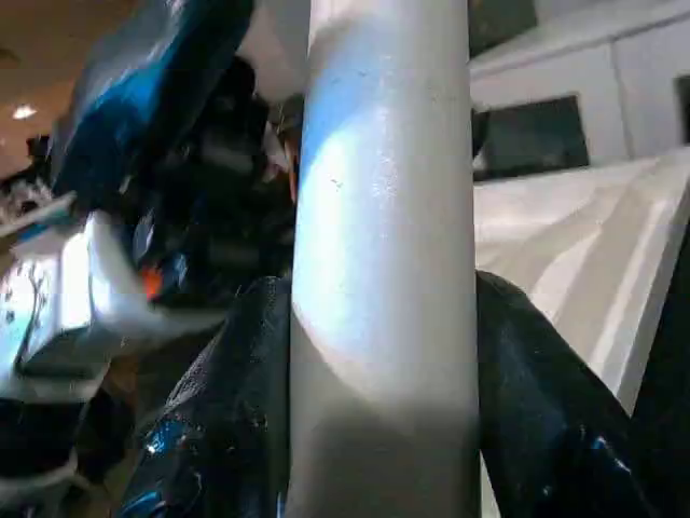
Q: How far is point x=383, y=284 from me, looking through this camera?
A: roughly 79 millimetres
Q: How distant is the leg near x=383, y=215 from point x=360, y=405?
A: roughly 35 millimetres
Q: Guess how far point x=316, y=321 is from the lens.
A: roughly 81 millimetres
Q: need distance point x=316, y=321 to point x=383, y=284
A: roughly 15 millimetres
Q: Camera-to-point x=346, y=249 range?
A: roughly 82 millimetres
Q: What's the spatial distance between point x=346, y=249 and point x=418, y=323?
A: roughly 19 millimetres
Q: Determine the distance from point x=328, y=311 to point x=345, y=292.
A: roughly 5 millimetres
